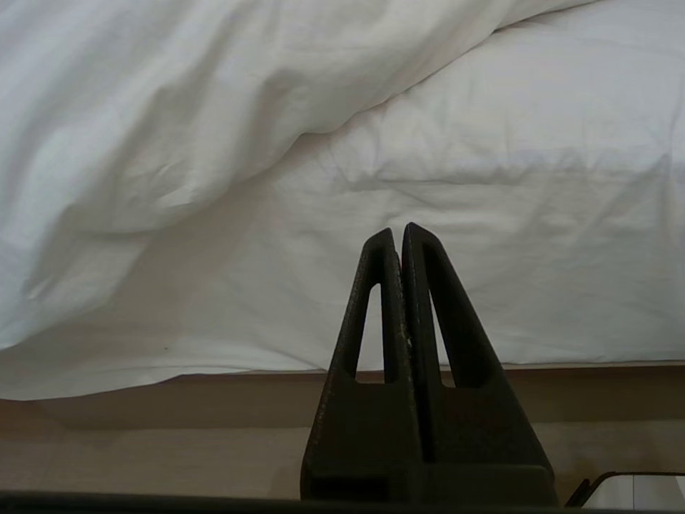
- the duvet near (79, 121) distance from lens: 25.5 centimetres.
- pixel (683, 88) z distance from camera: 36.3 centimetres.
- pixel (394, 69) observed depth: 32.8 centimetres.
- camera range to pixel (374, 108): 36.5 centimetres.
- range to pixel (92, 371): 48.8 centimetres.
